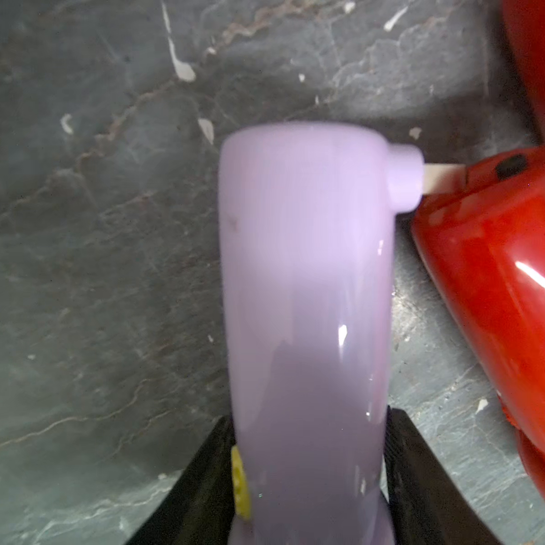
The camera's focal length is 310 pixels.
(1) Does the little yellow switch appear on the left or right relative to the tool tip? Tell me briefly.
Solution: Measured against the claw, the little yellow switch lies left.
